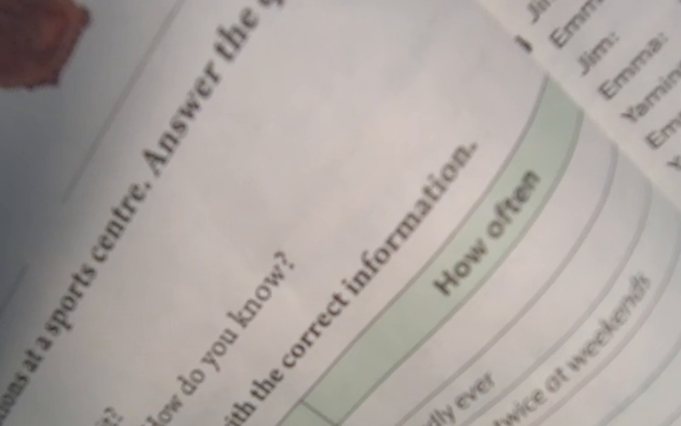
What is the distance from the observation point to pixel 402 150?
7.1 centimetres

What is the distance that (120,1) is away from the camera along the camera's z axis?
6.8 cm

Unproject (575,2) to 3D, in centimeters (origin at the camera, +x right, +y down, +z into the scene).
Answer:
(3.3, -2.7, 8.3)

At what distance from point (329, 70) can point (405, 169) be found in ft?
0.050

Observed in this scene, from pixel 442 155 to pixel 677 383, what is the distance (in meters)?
0.052

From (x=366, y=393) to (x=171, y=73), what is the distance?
4.9cm

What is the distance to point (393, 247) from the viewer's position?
0.071 m

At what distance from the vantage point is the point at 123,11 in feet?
0.222

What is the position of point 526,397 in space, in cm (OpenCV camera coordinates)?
(2.8, 2.6, 7.8)

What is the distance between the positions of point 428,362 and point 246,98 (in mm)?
43

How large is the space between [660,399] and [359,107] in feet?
0.209

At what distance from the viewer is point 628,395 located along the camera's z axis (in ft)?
0.265

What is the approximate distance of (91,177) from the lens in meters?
0.069

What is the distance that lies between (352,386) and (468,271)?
0.023 metres

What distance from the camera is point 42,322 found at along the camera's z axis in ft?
0.235

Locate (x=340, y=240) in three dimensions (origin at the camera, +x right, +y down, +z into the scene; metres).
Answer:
(0.000, 0.004, 0.070)

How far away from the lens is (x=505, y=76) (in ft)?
0.244

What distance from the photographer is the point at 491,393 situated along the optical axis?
77mm
